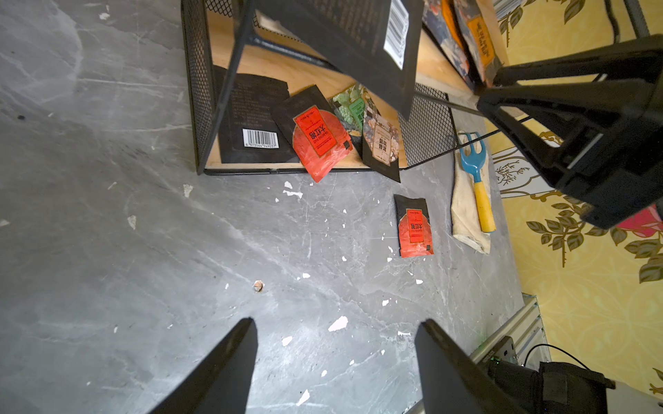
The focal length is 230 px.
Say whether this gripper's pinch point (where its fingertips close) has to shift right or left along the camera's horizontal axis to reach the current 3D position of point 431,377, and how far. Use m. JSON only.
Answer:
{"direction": "right", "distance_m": 0.035}

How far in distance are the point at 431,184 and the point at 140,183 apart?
16.38 inches

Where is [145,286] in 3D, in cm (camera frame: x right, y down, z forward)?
(-14.4, 6.2, 17.7)

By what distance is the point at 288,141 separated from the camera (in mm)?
249

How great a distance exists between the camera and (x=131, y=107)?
192 mm

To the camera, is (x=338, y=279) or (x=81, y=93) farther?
(x=338, y=279)

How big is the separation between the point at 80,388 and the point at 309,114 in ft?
0.907

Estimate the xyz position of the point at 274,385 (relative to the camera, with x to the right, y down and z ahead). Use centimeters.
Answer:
(-5.5, 16.1, 21.5)

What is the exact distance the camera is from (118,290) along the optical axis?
0.552ft

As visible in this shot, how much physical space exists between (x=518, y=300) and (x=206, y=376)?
2.349 ft

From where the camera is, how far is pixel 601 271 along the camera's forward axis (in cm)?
52.3

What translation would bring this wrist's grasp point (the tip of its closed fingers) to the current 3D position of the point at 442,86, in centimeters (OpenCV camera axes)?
(7.4, -12.3, 6.2)

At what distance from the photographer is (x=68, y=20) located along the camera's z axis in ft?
0.588

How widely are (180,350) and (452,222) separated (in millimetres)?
442

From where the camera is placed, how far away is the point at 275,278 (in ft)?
0.767

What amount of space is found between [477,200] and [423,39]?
0.442 m

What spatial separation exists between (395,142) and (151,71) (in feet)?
0.987

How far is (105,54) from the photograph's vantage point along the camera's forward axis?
0.188 meters

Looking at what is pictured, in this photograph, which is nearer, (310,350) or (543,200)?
(310,350)

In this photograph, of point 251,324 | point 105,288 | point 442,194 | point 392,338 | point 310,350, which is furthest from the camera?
point 442,194

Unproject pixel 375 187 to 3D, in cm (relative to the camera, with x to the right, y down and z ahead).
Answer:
(6.3, -1.8, 34.2)

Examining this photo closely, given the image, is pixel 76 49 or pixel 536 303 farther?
pixel 536 303

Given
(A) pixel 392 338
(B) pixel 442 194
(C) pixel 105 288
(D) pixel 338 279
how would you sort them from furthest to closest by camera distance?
(B) pixel 442 194
(A) pixel 392 338
(D) pixel 338 279
(C) pixel 105 288

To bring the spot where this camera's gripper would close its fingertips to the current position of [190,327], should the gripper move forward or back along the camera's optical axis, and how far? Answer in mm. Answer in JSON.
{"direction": "forward", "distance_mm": 92}

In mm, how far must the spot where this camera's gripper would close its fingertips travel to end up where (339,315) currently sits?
188

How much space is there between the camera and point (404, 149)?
37.8 centimetres

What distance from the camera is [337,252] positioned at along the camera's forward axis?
282mm
